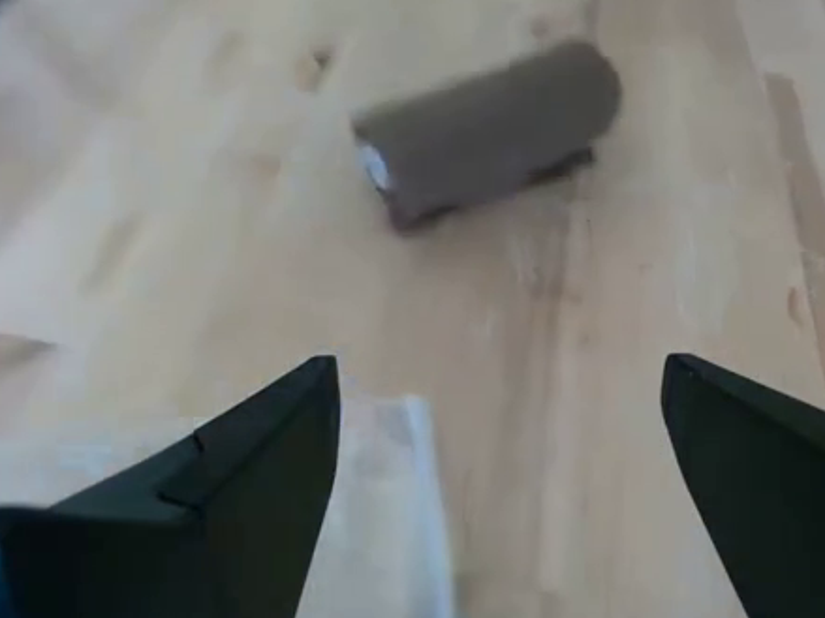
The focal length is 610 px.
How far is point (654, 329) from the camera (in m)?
0.22
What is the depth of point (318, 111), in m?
0.28
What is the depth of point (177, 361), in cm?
20.5
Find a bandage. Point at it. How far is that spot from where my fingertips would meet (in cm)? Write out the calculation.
Where the fingertips would meet: at (506, 389), depth ≈ 10.9 cm
Bandage: at (487, 111), depth ≈ 23.3 cm
Forward = object depth - fingertip depth = 23.3 - 10.9 = 12.4 cm
Right of the fingertips ≈ 0.5 cm
Down from the fingertips ≈ -8.5 cm
Straight-line distance = √(forward² + right² + down²) = √(12.4² + 0.5² + (-8.5)²) = 15.0 cm
